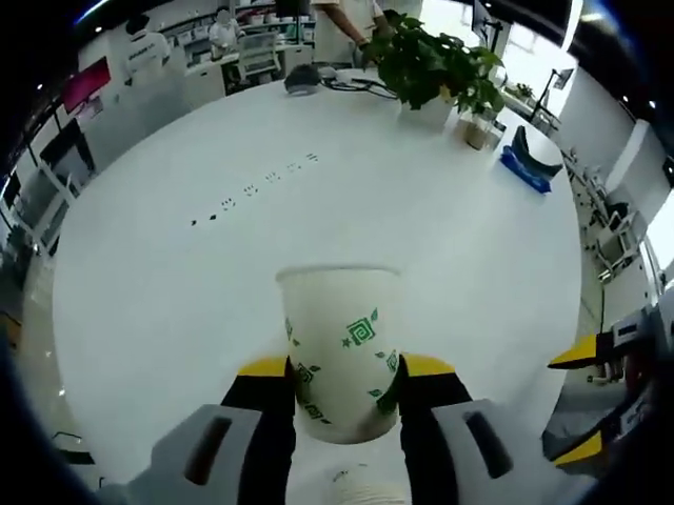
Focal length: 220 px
Question: Work out how far the white paper cup at pixel (342, 348) is from the camera's viewpoint. Reply in plain English.
Answer: Around 8.0 centimeters.

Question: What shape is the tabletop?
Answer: The tabletop is round.

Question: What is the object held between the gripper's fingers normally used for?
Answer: It is a paper cup, normally used for holding drinks.

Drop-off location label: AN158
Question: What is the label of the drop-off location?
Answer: AN158

Question: How far is the small pot at pixel (479, 129) from where the picture was taken? Reply in plain English.
Answer: Somewhere near 45.0 centimeters.

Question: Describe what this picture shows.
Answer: A gripper with yellow-tipped fingers holds a white paper cup with green designs over a white table, with leafy plants on the table and people in the room behind.

Question: Judge whether the round white table at pixel (211, 262) lies more than 10 centimeters away from the camera. (Y/N)
Answer: Y

